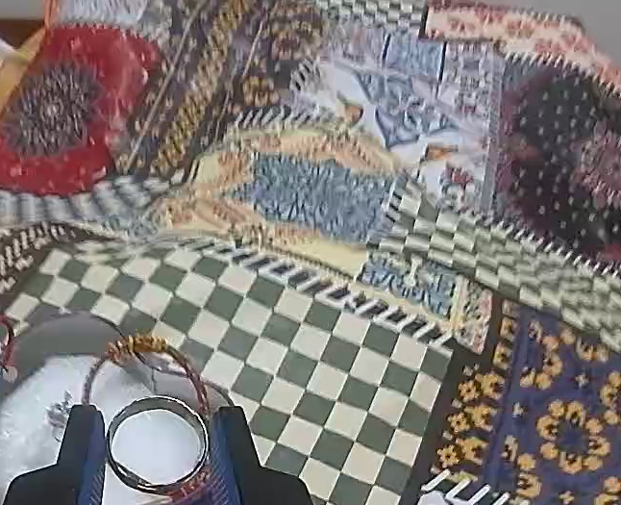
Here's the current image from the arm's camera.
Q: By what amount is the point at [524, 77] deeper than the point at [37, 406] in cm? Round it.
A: 43 cm.
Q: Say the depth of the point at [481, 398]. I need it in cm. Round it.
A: 27 cm.
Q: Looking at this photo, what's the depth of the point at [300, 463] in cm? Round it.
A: 23 cm.
